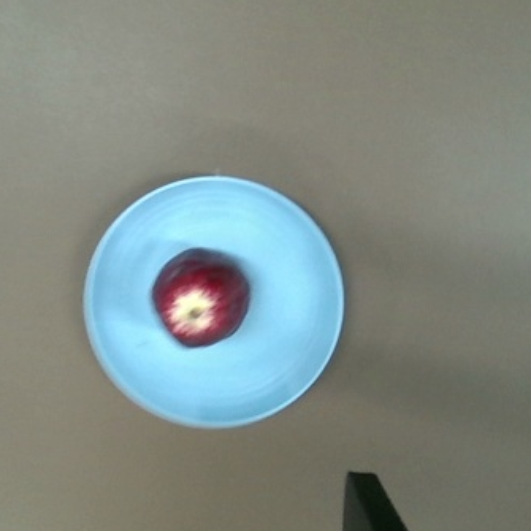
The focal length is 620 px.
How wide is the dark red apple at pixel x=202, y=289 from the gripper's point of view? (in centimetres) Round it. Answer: 7 centimetres.
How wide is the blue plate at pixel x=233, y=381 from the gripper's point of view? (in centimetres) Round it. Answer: 20 centimetres.
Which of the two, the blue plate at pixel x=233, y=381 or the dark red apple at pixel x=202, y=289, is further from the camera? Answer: The blue plate.
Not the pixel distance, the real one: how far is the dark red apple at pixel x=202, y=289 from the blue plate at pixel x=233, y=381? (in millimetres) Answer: 118 millimetres.
